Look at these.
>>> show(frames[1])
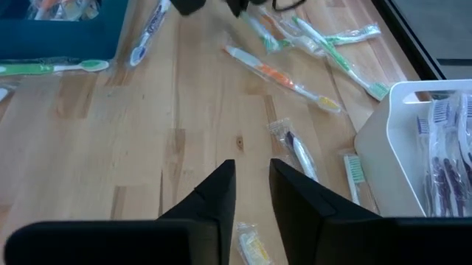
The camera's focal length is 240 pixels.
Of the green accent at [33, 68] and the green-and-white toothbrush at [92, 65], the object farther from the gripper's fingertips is the green accent.
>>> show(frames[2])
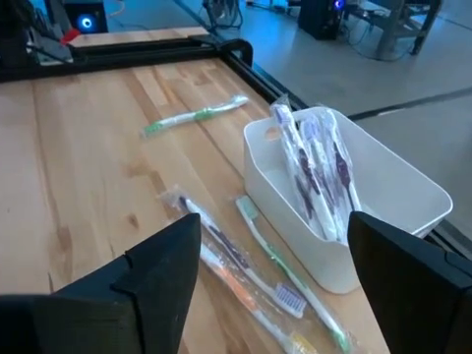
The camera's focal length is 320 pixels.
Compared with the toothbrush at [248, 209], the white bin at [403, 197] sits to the right in the photo.
